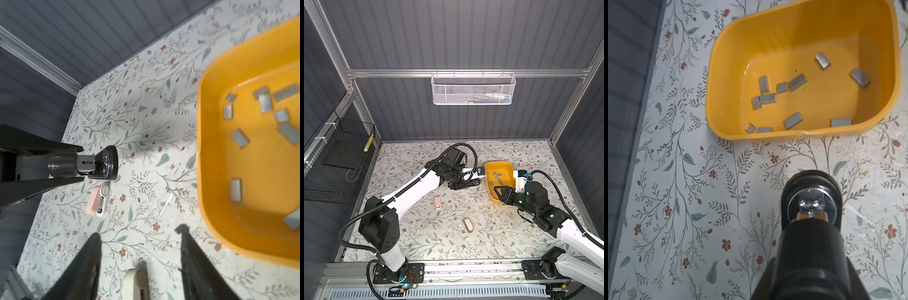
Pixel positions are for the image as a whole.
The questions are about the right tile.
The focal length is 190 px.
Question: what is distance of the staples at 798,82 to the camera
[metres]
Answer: 0.292

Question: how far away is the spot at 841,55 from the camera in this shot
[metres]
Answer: 0.268

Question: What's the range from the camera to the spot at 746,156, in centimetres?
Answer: 32.7

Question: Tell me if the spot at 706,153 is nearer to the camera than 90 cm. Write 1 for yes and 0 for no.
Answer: 1

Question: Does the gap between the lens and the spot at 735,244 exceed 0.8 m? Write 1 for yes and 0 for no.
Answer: 0

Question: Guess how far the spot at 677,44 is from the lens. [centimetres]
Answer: 46.4

